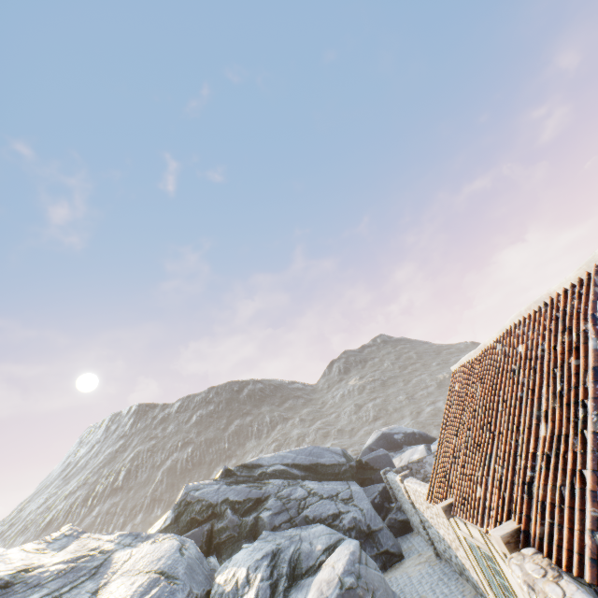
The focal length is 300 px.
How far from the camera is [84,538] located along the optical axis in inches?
522

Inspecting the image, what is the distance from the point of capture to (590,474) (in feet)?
11.5

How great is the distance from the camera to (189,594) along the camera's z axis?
9.20 m

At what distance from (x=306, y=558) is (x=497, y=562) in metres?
8.12

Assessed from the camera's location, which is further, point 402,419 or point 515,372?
point 402,419

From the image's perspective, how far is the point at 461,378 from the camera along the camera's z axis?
938 centimetres

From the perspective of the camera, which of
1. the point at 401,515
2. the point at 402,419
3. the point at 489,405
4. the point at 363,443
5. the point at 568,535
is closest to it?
the point at 568,535

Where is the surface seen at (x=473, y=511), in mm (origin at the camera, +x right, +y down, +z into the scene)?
(3479, 4243, 5969)

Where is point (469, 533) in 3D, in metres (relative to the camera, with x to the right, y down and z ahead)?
(3.71, 5.12, 6.51)

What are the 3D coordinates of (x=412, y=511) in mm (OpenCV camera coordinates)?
(5654, 10586, 14891)

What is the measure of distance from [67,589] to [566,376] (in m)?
15.3

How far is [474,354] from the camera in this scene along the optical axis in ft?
29.3

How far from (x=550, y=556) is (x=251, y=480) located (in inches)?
774

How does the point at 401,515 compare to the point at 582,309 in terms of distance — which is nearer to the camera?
the point at 582,309

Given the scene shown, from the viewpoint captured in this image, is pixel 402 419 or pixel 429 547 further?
pixel 402 419

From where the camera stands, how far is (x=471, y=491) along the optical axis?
630cm

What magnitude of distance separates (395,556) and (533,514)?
13.6 metres

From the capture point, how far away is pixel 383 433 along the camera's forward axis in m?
29.4

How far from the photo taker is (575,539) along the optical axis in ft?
11.2

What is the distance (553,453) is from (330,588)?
8.32 meters

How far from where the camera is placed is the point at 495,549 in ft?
17.9

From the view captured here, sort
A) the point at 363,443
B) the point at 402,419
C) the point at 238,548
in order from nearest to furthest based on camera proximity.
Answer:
the point at 238,548, the point at 363,443, the point at 402,419

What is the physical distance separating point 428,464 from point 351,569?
12245 millimetres
